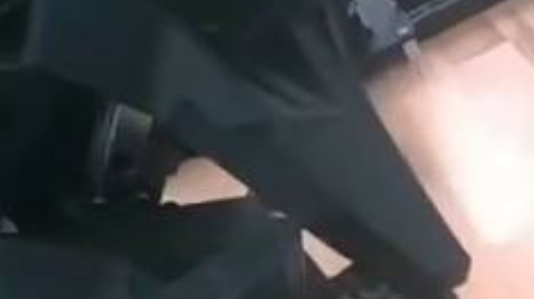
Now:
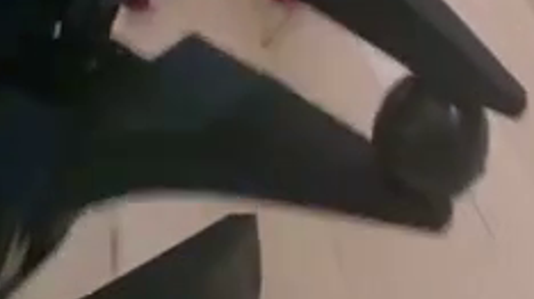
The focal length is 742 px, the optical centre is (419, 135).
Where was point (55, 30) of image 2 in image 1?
moved
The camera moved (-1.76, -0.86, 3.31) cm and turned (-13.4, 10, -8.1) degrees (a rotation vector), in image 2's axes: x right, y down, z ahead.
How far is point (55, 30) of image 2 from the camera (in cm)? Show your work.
Match in image 1: it moved, so can't triangulate
Depth by eye ~ 13.9 cm
